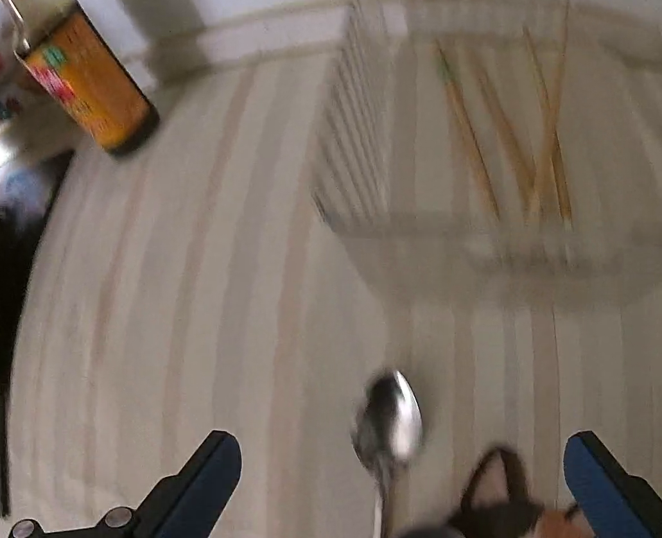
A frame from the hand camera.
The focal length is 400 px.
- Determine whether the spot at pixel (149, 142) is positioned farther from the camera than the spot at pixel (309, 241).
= Yes.
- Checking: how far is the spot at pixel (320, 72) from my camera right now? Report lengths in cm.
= 30.9
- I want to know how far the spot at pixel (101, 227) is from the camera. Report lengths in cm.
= 30.2
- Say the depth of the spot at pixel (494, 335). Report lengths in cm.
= 19.6
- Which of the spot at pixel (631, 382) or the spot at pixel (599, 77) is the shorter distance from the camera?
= spot at pixel (631, 382)
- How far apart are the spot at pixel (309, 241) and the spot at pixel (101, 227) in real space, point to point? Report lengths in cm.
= 19.8
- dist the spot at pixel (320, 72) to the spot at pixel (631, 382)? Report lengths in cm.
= 32.4
